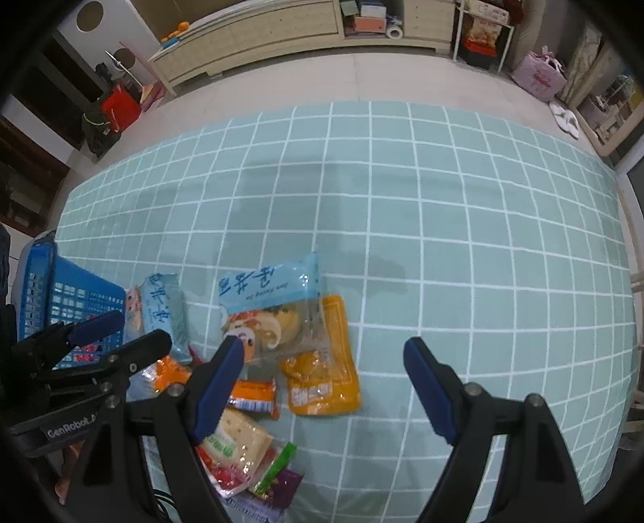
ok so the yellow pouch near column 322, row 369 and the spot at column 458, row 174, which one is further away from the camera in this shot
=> The spot at column 458, row 174
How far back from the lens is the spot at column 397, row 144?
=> 21.5 centimeters
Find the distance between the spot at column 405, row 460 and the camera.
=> 15.0 centimeters
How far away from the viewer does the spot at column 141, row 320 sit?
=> 17.6 centimeters
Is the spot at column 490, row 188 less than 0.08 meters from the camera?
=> No
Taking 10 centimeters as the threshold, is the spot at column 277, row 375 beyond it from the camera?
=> Yes
